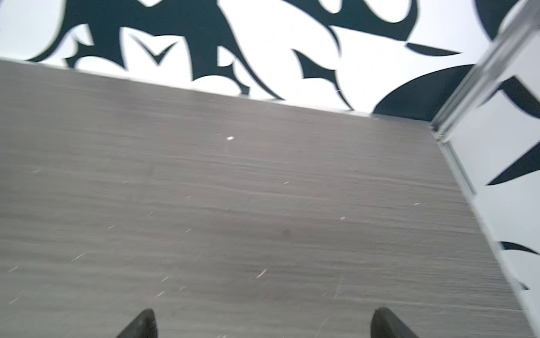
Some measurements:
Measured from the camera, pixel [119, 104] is 44.8 cm away.
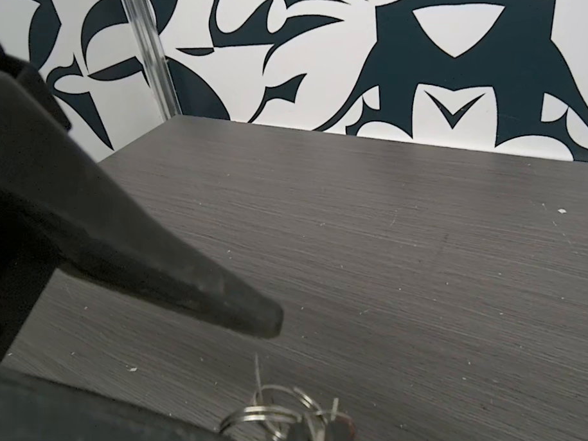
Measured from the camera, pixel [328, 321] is 39.3 cm away.
